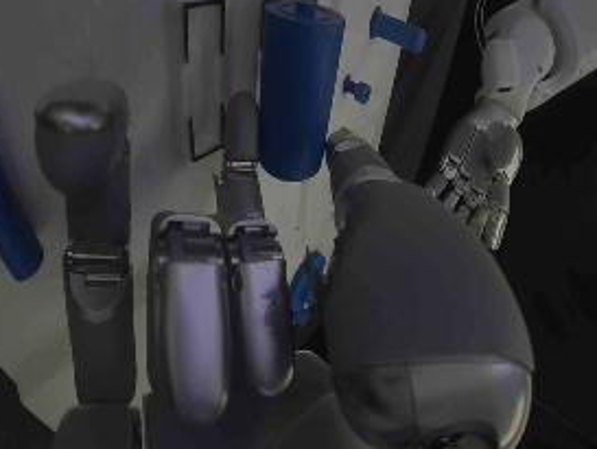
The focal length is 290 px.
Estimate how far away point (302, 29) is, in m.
0.10
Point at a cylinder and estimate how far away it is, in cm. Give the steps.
Position in the image: (294, 84)
Opposite edges: (258, 88), (334, 91)
Size in pixels = sqrt((334 - 258)^2 + (91 - 88)^2) = 76 px
Actual size: about 3.2 cm
Depth = focal length * actual size / size in pixels = 290 * 3.2 / 76 = 12.2 cm
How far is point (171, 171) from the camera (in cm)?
13.5
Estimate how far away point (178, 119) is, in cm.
12.7
